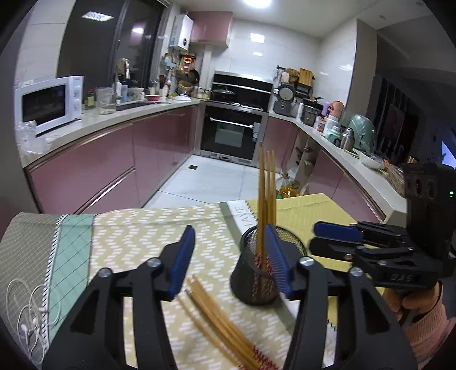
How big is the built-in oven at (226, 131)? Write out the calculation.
Real size: about 82.2 cm
Edge pixels: (202, 127), (262, 139)
Size in the image = sqrt((262 - 202)^2 + (139 - 127)^2) = 61 px
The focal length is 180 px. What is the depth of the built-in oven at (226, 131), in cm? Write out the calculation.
Depth = focal length * real size / size in the image = 180 * 82.2 / 61 = 242.6 cm
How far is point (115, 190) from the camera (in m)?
0.90
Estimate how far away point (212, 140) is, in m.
2.38
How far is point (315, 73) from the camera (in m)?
2.13
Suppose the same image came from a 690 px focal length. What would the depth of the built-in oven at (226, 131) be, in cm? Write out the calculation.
Depth = focal length * real size / size in the image = 690 * 82.2 / 61 = 929.8 cm
